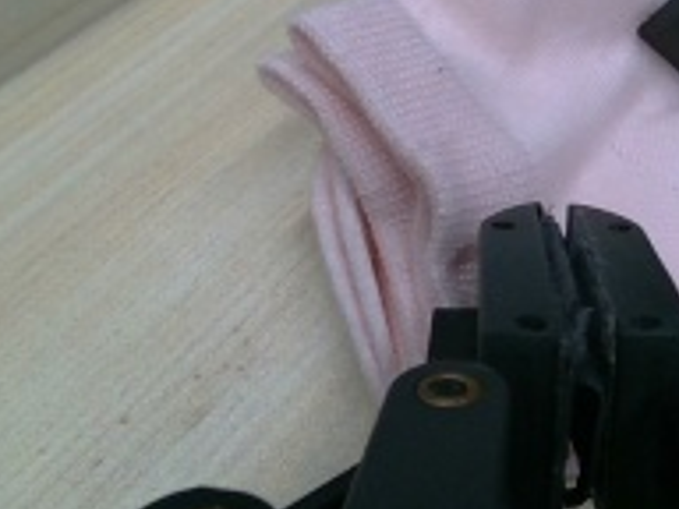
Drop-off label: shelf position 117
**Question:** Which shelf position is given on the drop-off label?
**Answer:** 117

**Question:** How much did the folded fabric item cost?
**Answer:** The photo can't tell me that.

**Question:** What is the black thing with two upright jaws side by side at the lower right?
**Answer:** A robot gripper

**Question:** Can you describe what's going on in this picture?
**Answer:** A black gripper is seen close up in front of folded pink fabric with a ribbed edge. The fabric lies on a pale surface with a wood-like grain, and a bit of something dark shows at the upper right corner.

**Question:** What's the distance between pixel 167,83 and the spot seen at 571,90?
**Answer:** 79 mm

